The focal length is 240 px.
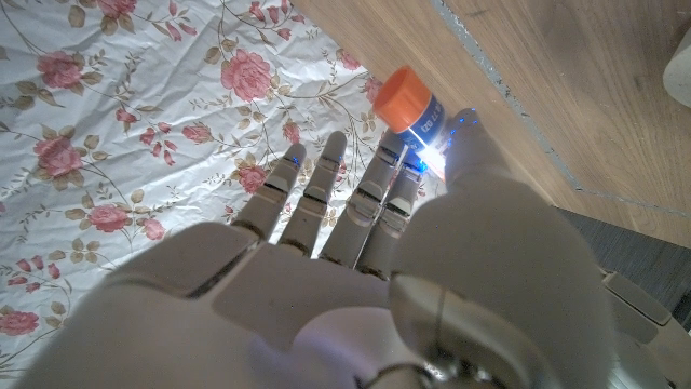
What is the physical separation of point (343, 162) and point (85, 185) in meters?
0.440

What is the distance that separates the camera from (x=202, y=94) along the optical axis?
0.414 metres

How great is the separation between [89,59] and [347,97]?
40.8cm

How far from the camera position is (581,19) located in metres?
0.207

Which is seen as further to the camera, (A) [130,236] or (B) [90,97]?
(A) [130,236]

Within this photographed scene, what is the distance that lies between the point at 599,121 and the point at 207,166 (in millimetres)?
602

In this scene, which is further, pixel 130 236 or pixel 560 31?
pixel 130 236

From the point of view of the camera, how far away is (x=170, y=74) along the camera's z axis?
15.41 inches

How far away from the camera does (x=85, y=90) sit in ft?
1.177

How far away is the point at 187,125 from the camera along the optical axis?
1.373ft

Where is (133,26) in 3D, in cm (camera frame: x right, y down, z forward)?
(-32.1, -24.2, 35.9)

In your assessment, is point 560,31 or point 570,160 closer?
point 560,31

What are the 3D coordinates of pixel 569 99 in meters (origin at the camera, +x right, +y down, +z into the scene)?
(0.272, -0.118, 0.299)

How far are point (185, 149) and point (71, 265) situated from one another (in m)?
0.254

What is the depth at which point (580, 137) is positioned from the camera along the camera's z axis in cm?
35.7

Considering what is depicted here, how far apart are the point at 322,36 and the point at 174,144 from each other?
1.066ft

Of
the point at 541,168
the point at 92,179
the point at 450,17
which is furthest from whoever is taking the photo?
the point at 541,168

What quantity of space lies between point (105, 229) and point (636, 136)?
2.575 ft

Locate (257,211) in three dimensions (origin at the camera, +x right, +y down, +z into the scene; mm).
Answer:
(-42, 4, 110)

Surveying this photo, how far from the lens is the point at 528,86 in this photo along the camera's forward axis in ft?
1.032

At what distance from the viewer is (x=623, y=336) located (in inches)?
8.11

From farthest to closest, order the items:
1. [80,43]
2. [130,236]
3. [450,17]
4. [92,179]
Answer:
[130,236] > [92,179] > [80,43] > [450,17]

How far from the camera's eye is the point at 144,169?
0.409 meters
